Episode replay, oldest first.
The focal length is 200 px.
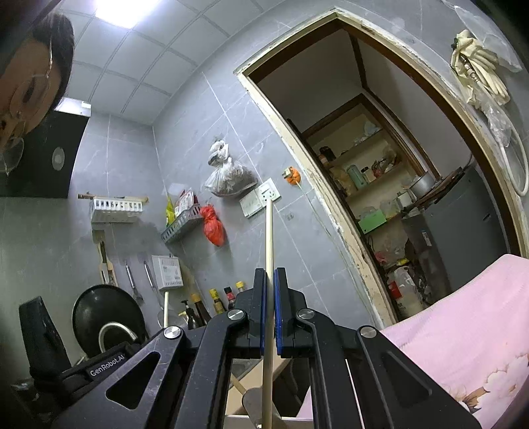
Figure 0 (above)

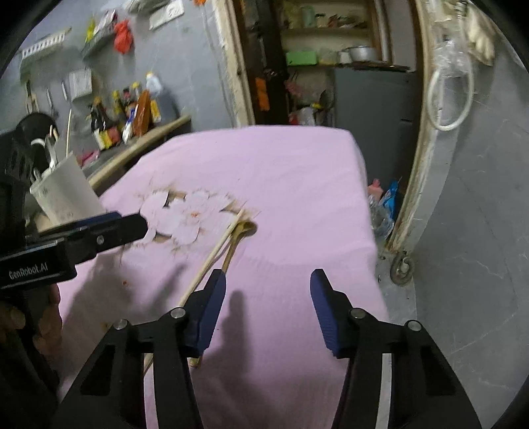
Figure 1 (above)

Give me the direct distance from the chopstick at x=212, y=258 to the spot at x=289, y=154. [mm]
206
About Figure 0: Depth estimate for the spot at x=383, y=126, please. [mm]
1556
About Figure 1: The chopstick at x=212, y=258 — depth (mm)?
170
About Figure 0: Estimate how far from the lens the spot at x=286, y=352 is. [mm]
67
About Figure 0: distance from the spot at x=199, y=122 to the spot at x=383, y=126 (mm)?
1641
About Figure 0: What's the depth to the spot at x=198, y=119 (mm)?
1005
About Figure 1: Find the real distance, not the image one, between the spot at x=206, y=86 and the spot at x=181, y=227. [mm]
679
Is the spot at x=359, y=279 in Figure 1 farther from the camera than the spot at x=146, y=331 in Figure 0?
No
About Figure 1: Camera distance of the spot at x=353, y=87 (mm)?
750
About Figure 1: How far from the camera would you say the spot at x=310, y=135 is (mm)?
349
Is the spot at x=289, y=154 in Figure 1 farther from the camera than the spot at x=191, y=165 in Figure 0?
No
